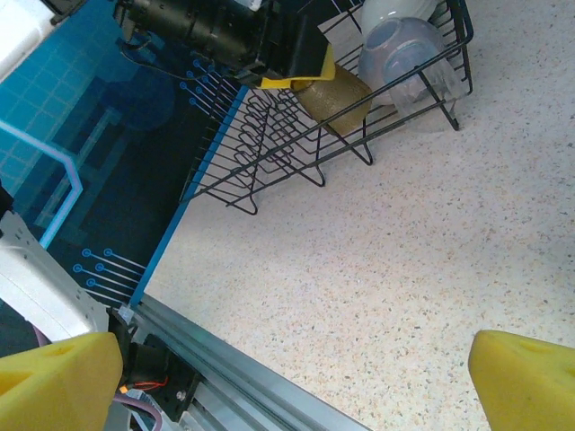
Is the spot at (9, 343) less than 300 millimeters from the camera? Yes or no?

no

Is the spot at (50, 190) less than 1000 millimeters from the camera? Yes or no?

yes

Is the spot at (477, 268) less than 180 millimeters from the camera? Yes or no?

no

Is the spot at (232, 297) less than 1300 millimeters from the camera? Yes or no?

yes

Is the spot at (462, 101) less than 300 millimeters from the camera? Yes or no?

no

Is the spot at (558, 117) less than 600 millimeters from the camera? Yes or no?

yes

